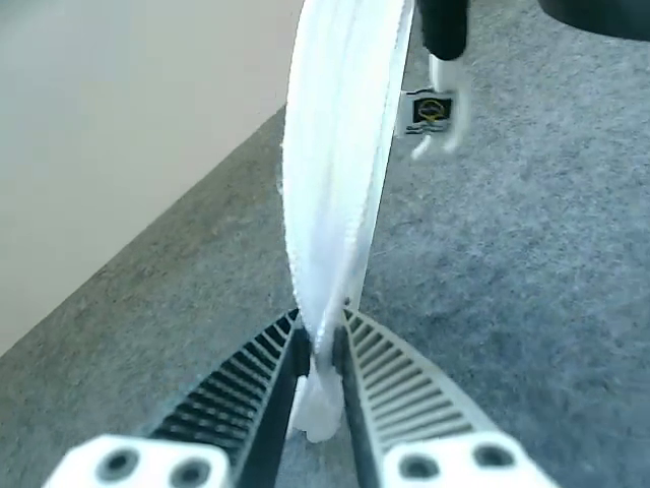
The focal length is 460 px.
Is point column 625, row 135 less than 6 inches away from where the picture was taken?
No.
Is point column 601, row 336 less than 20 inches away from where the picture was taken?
Yes.
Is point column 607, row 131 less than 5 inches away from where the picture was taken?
No.
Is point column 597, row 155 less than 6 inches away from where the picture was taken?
No.
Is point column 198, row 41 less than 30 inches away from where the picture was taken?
Yes.
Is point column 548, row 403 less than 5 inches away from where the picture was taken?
No.
